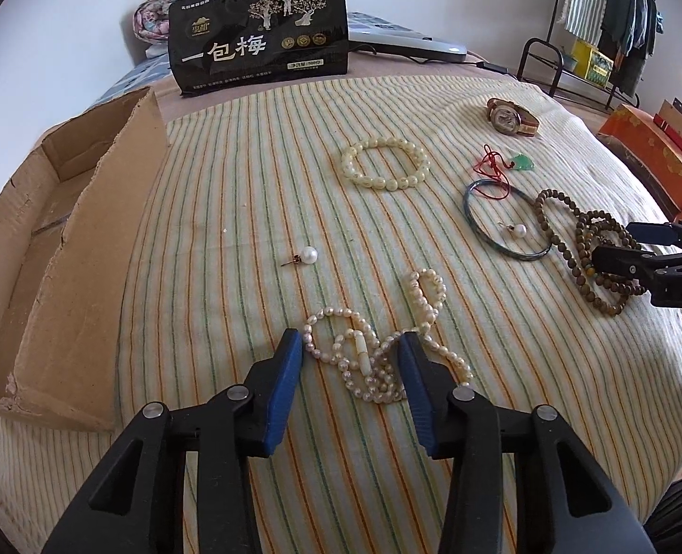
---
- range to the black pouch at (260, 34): 25.9 cm
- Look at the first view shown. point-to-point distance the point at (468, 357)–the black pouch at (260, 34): 40.1 cm
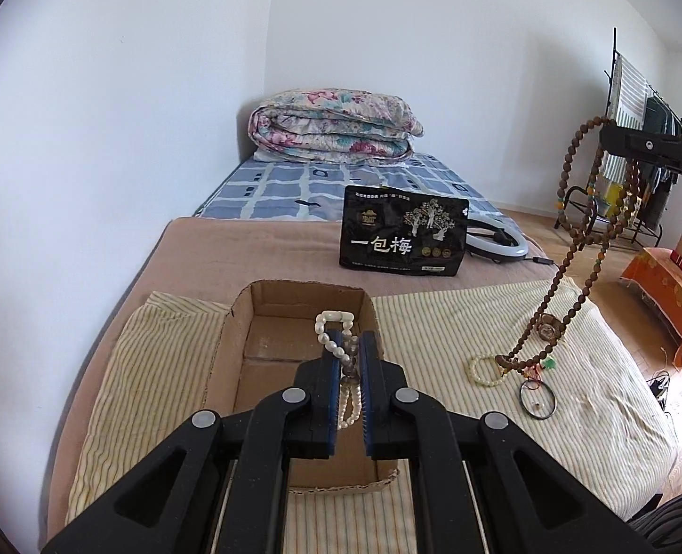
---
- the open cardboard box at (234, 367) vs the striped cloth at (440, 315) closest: The open cardboard box
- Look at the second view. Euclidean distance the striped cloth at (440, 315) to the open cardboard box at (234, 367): 31.9 cm
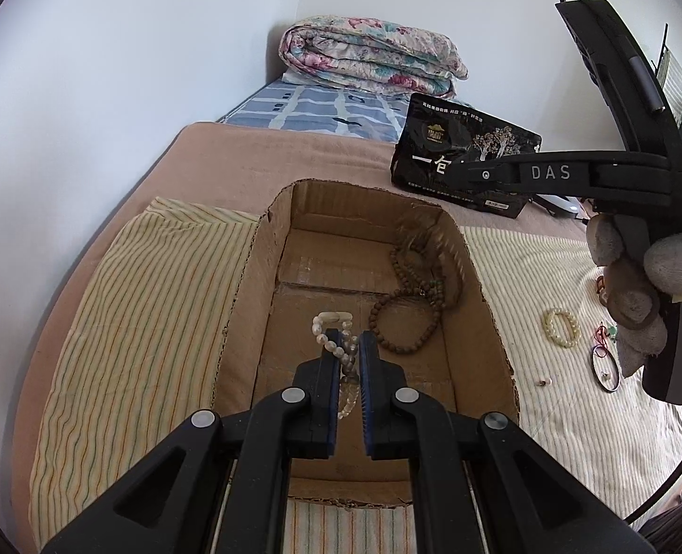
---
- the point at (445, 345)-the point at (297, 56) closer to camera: The point at (445, 345)
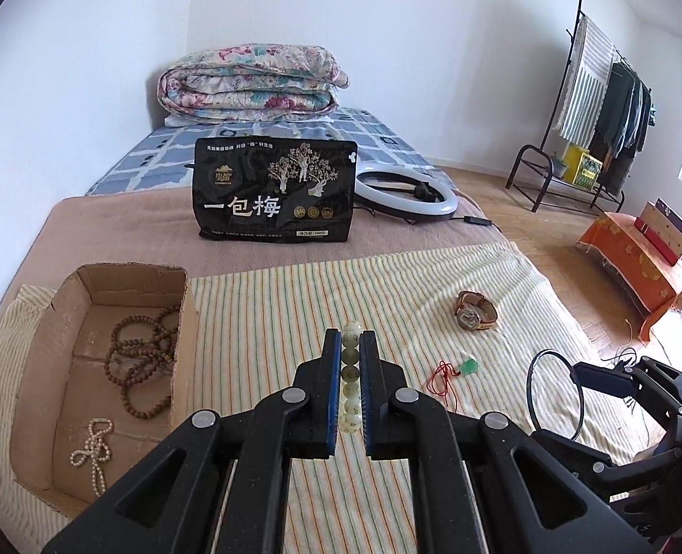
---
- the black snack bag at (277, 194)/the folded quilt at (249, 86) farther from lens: The folded quilt
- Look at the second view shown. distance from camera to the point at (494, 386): 33.8 cm
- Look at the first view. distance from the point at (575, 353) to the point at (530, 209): 10.8 cm
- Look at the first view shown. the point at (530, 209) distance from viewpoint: 17.1 cm
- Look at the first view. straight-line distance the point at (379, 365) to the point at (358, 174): 11.8 cm
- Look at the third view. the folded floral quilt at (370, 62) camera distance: 88.5 cm
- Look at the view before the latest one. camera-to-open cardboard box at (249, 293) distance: 19.0 cm
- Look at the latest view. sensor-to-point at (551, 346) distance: 33.7 cm
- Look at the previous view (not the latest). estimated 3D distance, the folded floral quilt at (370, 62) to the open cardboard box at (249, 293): 109.5 cm
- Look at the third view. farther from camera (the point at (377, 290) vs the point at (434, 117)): The point at (434, 117)
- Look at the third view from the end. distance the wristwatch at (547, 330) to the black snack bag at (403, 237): 31.6 cm
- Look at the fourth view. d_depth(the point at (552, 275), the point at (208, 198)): 69.3 cm
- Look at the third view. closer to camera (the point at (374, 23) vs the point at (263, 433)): The point at (263, 433)
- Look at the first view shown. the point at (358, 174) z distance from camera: 17.5 cm
